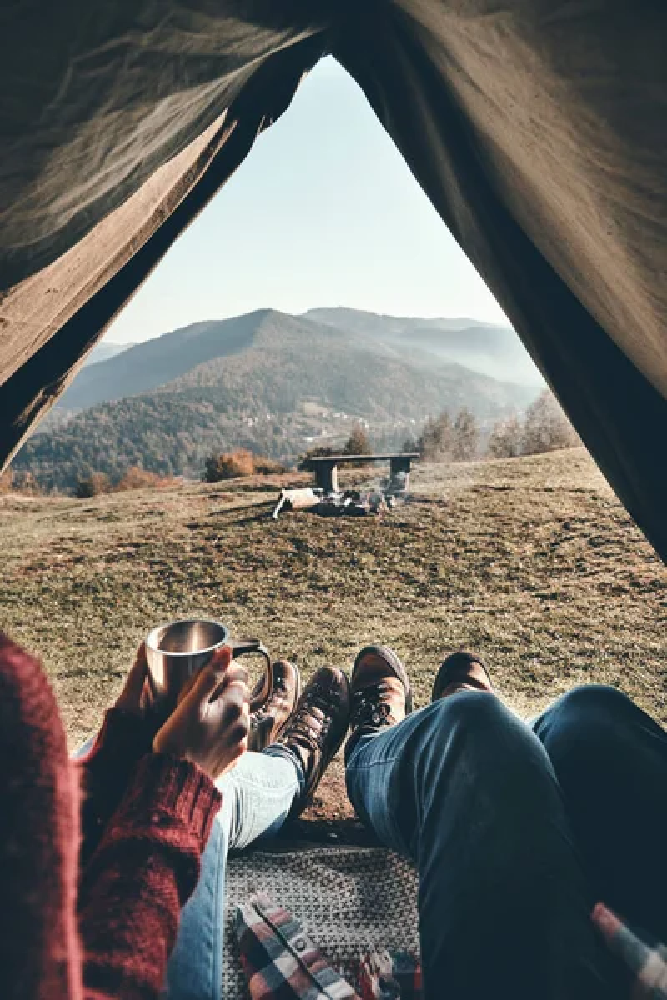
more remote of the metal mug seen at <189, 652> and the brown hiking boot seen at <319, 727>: the brown hiking boot
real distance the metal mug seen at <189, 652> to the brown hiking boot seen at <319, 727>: 574 mm
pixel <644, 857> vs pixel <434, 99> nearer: pixel <644, 857>
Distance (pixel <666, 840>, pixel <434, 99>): 790 mm
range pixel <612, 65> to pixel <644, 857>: 624 mm
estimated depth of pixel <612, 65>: 500 mm
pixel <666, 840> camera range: 655 mm
